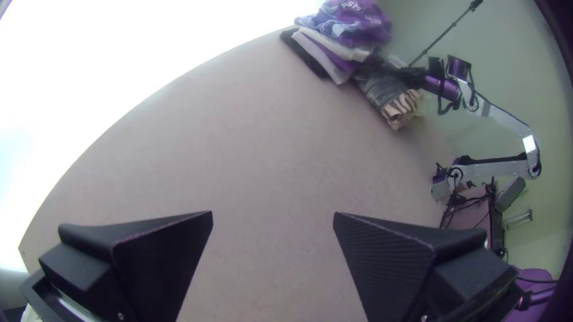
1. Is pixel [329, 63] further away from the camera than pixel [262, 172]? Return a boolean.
True
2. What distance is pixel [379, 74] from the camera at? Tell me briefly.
Close to 19.8 inches.
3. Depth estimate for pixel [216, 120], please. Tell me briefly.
14.5 inches.
